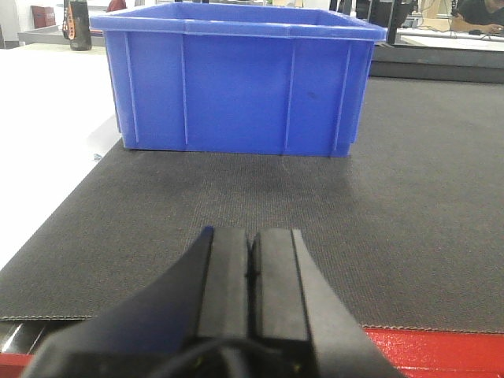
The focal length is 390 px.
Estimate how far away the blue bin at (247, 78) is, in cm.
48.7
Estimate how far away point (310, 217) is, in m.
0.390
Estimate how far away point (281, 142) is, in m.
0.523
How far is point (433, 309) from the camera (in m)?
0.281
